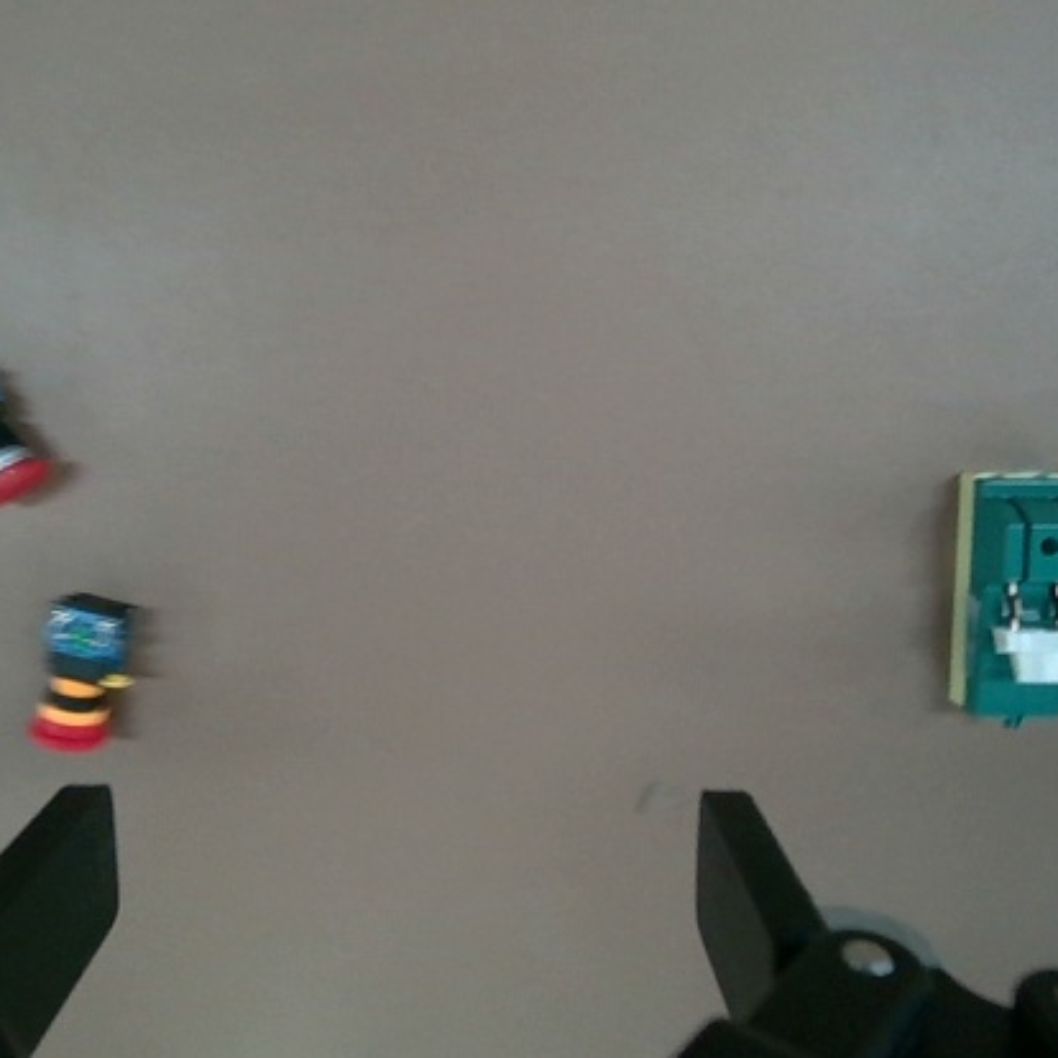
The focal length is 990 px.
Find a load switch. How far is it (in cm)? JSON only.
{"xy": [1020, 594], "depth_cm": 47.8}
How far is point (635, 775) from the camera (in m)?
0.53
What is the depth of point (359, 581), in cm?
52.0
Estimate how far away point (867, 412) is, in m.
0.51
